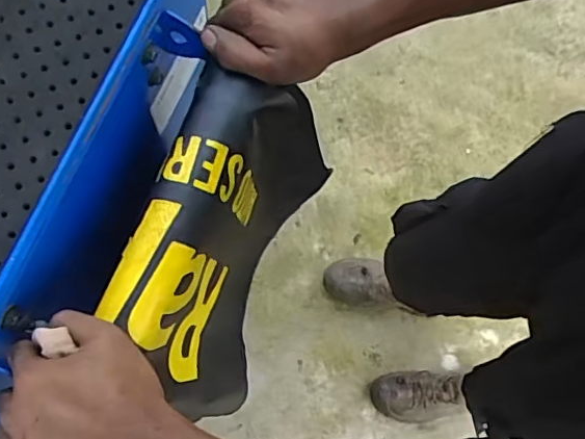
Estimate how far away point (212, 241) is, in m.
0.528
